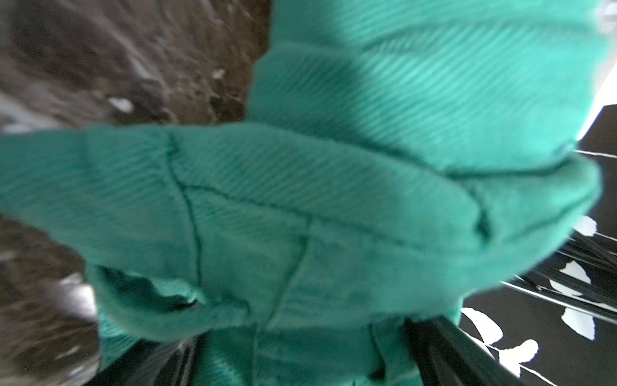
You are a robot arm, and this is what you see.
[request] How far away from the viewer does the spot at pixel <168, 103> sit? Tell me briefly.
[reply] 68 millimeters from the camera.
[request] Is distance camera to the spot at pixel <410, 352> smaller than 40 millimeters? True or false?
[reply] False
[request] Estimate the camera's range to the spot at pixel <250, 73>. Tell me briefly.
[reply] The spot at pixel <250, 73> sits about 81 millimeters away.
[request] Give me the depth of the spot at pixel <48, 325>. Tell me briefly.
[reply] 66 millimeters from the camera.
